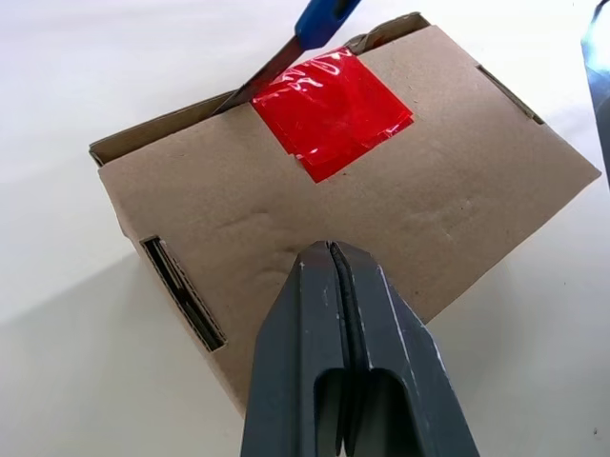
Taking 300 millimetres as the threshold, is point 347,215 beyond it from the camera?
no
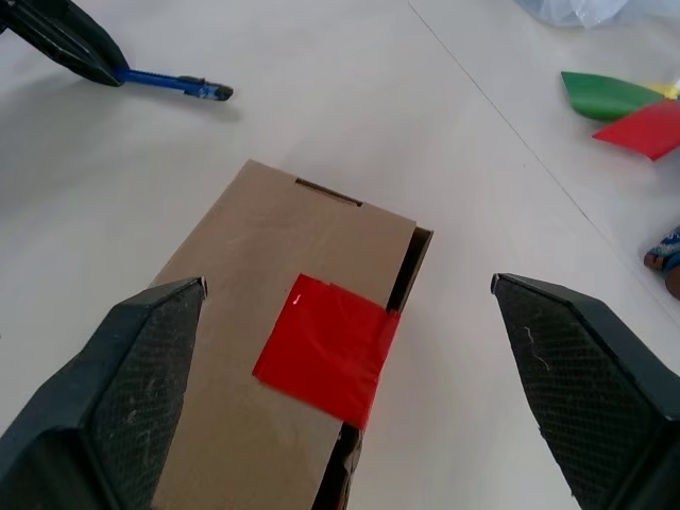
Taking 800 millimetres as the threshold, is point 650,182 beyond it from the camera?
no
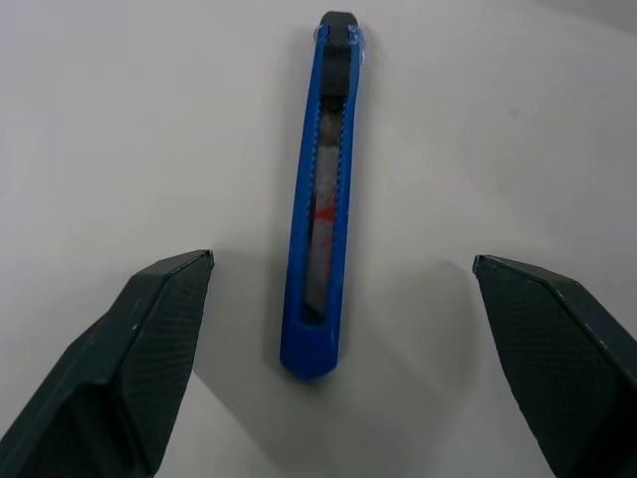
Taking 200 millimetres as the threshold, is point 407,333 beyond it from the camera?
no
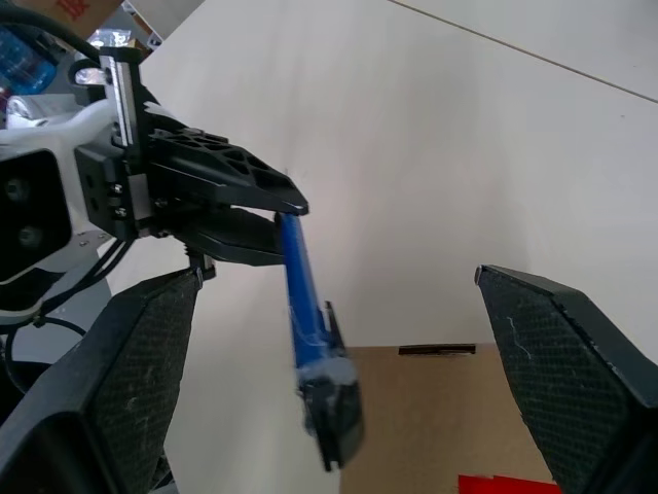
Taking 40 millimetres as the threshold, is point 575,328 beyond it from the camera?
yes
